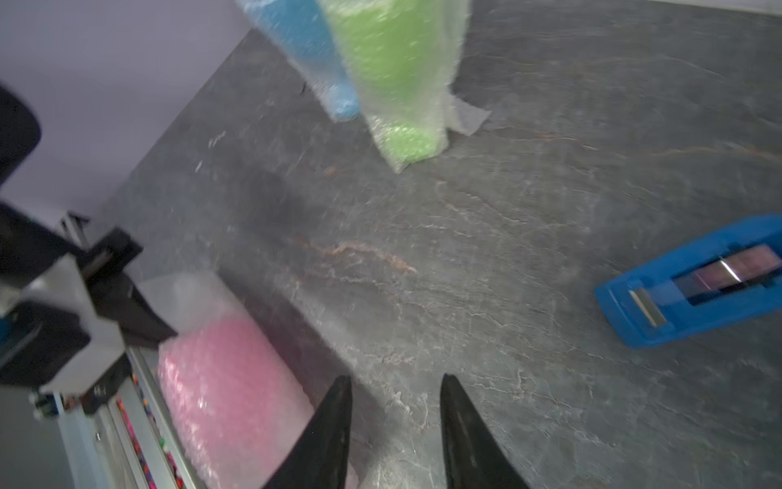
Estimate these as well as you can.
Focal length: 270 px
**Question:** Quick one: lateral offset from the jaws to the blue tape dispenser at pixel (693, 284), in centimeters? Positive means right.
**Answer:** 21.5

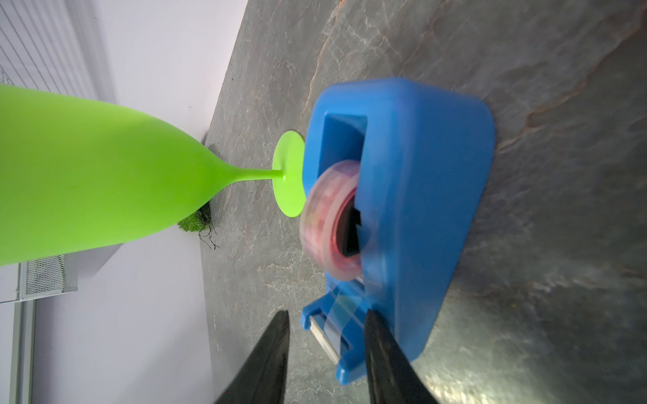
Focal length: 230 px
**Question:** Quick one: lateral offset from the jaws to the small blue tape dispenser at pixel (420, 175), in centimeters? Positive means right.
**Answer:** 2.7

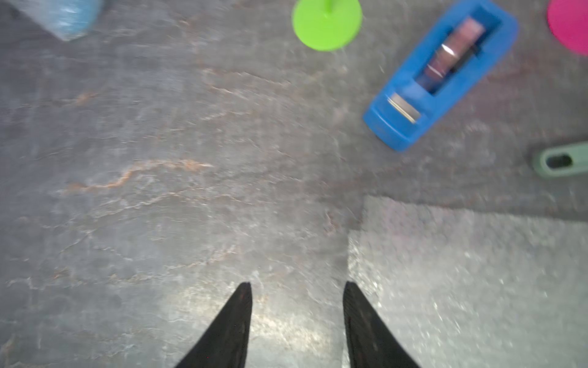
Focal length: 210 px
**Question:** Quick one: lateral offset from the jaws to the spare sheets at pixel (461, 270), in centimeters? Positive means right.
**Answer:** 14.2

